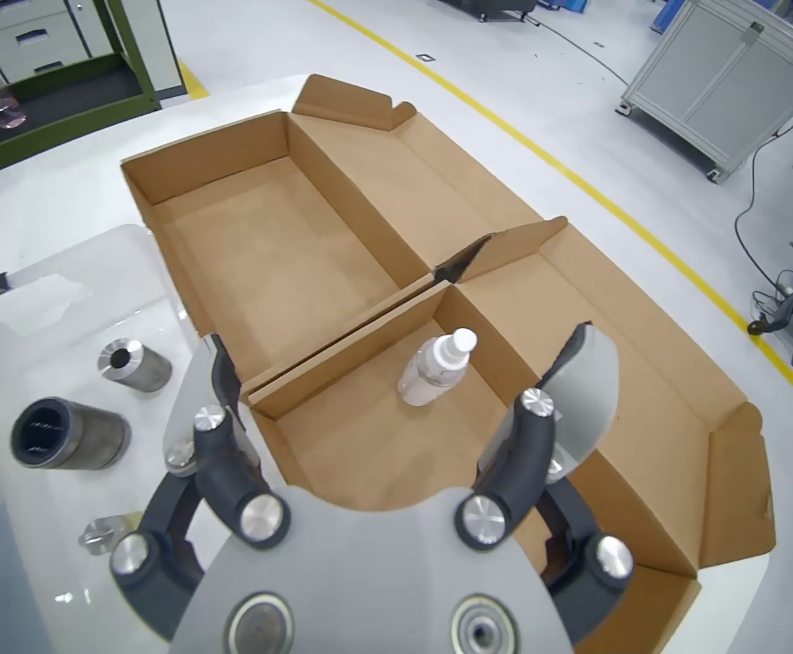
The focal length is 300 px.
Query: Width of the steel sleeve please.
Result: 0.038 meters
Query: As seen in the photo, which lies farther from the camera: the dark bearing or the steel sleeve?
Result: the steel sleeve
Query: What's the spatial distance between the dark bearing at (69, 432) and the steel sleeve at (134, 364)?
Result: 0.065 meters
Query: Estimate how far from the lens the small metal fitting is.
Result: 0.194 meters
